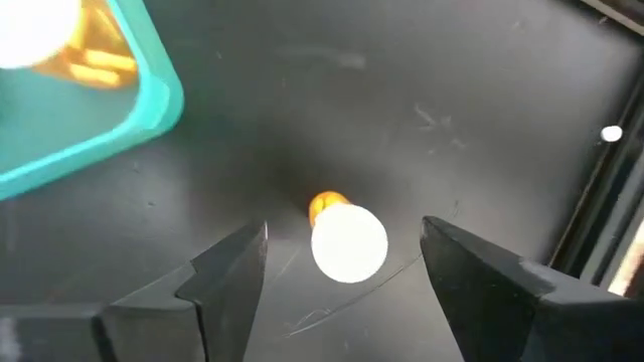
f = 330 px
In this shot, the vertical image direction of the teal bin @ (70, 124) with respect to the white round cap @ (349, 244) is up.
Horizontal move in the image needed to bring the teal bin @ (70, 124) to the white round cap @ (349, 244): right.
